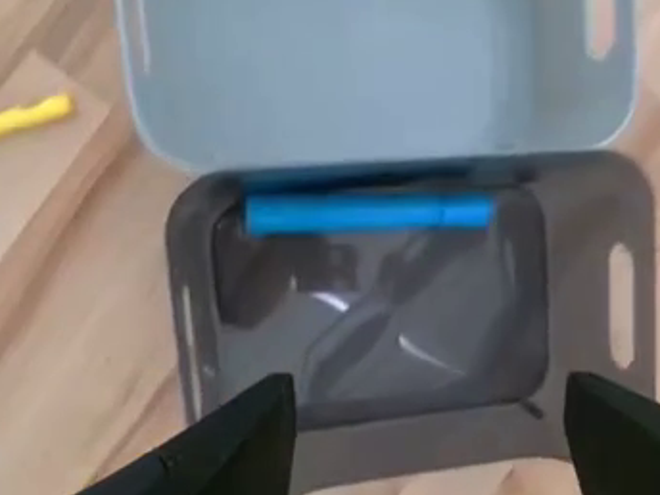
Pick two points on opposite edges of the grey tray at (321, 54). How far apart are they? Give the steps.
Real size ≈ 19.7 cm
Edge pixels: (125, 59), (634, 59)
Size in pixels = 634 - 125 = 509 px
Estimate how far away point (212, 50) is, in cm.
28.8
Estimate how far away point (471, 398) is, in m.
0.340
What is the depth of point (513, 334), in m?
0.341
